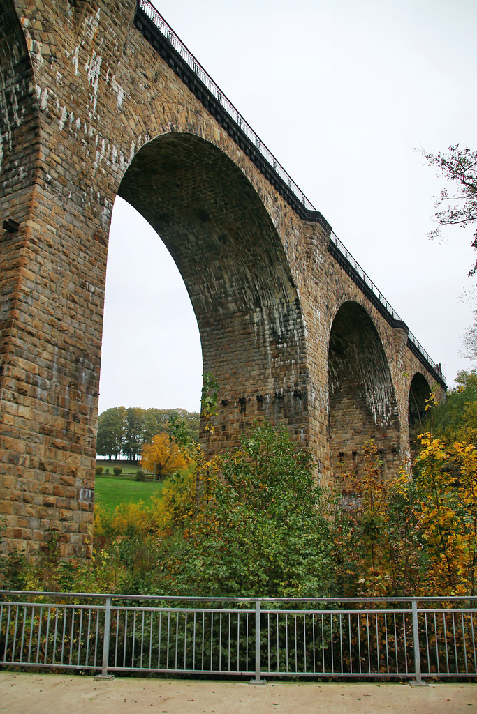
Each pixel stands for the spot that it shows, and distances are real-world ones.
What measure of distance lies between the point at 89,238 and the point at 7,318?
94.3 inches

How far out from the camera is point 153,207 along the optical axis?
17125 millimetres

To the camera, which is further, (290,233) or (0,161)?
(290,233)

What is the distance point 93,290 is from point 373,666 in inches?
276

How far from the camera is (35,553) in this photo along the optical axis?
7660 millimetres

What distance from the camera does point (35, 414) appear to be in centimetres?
812

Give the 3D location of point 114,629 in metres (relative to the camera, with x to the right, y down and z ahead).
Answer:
(-1.59, 3.50, 7.38)

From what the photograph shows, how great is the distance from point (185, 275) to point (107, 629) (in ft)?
45.2

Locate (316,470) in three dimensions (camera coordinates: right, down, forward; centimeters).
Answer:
(225, 327, 1661)

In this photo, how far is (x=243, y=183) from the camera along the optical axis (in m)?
16.0

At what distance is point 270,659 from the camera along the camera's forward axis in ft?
23.6

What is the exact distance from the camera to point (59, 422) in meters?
8.49

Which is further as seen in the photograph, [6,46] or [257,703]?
[6,46]

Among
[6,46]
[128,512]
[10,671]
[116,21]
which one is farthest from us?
[128,512]

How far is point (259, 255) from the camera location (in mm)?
17594

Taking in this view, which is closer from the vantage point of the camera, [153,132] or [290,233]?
[153,132]

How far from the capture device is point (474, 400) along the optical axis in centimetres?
3089

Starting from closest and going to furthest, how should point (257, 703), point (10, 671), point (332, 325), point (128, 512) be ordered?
1. point (257, 703)
2. point (10, 671)
3. point (332, 325)
4. point (128, 512)

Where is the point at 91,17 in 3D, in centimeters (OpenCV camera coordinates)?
(-262, -607, 1030)

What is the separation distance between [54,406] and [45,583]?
244 cm

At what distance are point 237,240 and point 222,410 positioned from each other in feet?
17.4

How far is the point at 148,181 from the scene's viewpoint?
1616cm

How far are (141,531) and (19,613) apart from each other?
1760 cm
